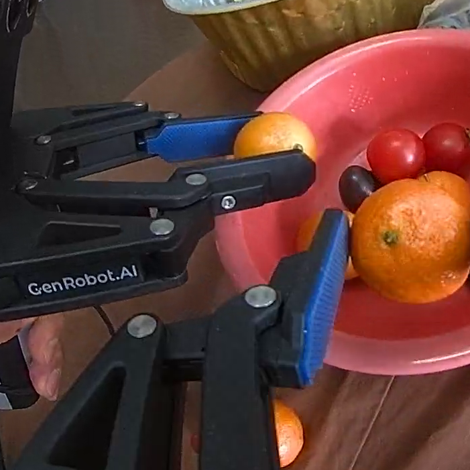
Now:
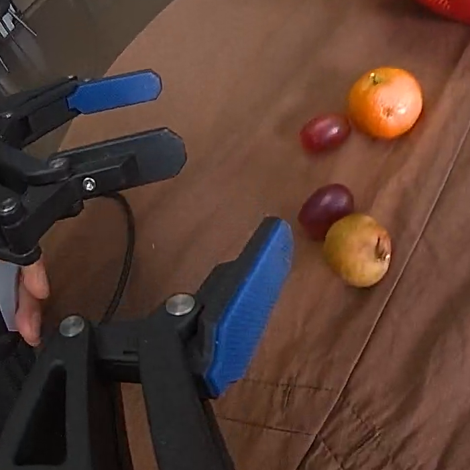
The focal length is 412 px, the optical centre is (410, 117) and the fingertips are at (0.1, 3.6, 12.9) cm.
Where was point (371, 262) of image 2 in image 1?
out of view
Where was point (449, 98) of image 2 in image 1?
[334, 424]
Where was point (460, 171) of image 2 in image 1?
out of view
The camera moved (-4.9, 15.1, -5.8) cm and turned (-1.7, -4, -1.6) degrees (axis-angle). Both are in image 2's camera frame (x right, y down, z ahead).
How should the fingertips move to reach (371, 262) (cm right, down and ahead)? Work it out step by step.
Same point in image 1: out of view, so can't triangulate
Depth by eye ~ 14.8 cm
Right of the camera ~ -1.5 cm
Down from the camera ~ 5.5 cm
Offset = (right, down, depth) - fingertips = (-1.5, 5.5, 14.8) - (0.1, 3.6, 12.9) = (-1.6, 1.9, 1.9) cm
Is that point where the fingertips would close? no
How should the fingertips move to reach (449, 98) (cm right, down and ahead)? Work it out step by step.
Same point in image 1: (334, 424)
Lens distortion: too large to triangulate
Depth by eye ~ 22.2 cm
Right of the camera = (x - centre x) * depth / focal length = (449 - 410) * 22.2 / 412 = 2.1 cm
Down from the camera = (y - centre y) * depth / focal length = (98 - 117) * 22.2 / 412 = -1.0 cm
Offset = (right, down, depth) - fingertips = (2.1, -1.0, 22.2) - (0.1, 3.6, 12.9) = (2.0, -4.6, 9.3) cm
Is that point where the fingertips would close? no
